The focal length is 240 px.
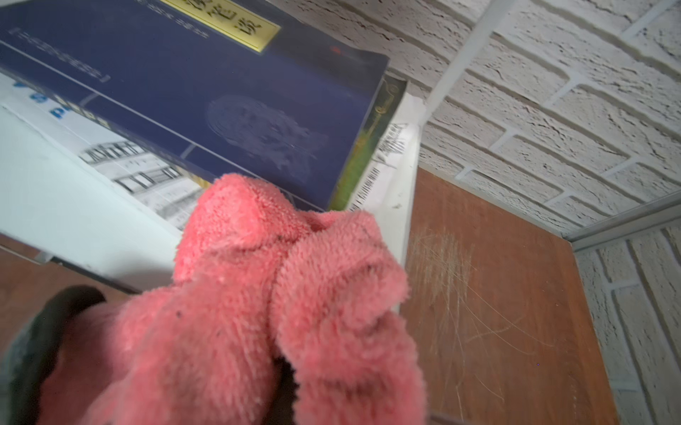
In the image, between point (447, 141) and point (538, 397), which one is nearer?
point (538, 397)

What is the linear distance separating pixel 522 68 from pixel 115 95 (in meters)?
0.461

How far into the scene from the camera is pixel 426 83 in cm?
38.8

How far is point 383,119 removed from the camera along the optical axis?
17.8cm

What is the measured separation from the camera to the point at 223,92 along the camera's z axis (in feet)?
0.453

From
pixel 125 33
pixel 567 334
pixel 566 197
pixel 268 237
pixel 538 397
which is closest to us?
pixel 268 237

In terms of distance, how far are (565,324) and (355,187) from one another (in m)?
0.479

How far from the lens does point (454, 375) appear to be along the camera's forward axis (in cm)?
30.2

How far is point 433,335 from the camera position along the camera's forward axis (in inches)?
12.55

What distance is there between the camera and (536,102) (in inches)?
14.35

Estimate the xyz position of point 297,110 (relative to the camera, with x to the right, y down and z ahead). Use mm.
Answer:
(-20, -56, 145)

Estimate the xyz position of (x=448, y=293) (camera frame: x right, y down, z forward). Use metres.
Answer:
(0.175, 0.117, 0.356)

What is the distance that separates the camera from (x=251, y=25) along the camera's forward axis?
168mm

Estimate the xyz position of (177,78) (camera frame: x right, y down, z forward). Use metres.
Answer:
(-0.086, -0.069, 0.134)

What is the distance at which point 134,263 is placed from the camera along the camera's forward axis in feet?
0.368

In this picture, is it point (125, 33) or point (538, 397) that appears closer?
point (125, 33)

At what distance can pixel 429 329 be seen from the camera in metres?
0.321

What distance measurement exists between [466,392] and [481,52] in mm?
427

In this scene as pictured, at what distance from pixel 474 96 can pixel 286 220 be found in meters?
0.422

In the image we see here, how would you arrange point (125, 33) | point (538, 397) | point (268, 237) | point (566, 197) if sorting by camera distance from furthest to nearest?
point (566, 197) > point (538, 397) > point (125, 33) > point (268, 237)

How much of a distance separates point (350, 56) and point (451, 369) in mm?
353

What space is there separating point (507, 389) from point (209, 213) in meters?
0.419

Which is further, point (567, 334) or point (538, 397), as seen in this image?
point (567, 334)
